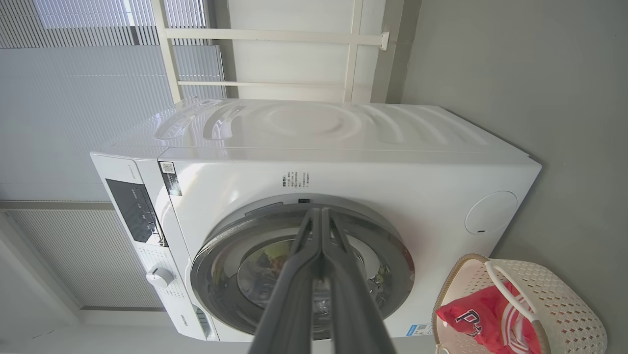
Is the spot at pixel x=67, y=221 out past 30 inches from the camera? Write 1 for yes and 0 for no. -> 1
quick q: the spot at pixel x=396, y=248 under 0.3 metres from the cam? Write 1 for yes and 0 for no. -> 0
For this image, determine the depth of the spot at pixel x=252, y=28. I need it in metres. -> About 0.958 metres from the camera.
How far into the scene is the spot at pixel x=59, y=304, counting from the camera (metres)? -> Looks like 1.495 metres.
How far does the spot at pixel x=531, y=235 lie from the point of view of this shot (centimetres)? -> Looks like 43.8 centimetres.
